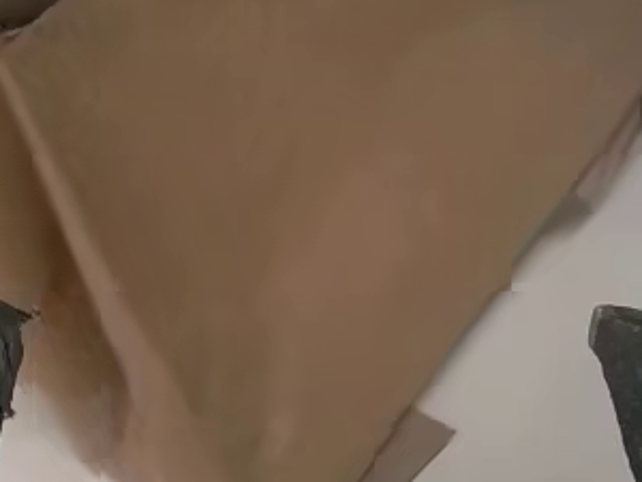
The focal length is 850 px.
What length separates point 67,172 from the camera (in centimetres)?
12.6

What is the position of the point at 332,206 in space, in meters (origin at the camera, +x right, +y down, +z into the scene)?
(0.002, -0.007, 0.182)

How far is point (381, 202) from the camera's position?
0.647 feet

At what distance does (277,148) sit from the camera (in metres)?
0.163

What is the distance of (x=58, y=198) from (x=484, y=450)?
0.133 m

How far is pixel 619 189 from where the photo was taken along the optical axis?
0.963 ft

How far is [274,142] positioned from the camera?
162 mm

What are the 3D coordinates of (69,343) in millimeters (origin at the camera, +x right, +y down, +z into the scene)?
(-50, 20, 163)

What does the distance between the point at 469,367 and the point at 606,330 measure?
0.134 meters

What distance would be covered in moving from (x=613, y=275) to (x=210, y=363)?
0.150m

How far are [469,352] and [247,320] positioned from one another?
0.094 metres

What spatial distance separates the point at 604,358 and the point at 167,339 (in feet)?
0.249

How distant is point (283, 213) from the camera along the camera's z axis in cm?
16.8

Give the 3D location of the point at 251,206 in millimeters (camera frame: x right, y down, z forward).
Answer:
(-13, -6, 160)

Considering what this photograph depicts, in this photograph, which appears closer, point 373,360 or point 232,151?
point 232,151

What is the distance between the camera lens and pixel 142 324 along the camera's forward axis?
0.471 feet

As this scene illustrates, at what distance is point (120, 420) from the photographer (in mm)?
178

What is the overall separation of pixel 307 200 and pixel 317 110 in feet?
0.060

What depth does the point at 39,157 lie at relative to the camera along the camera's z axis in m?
0.125
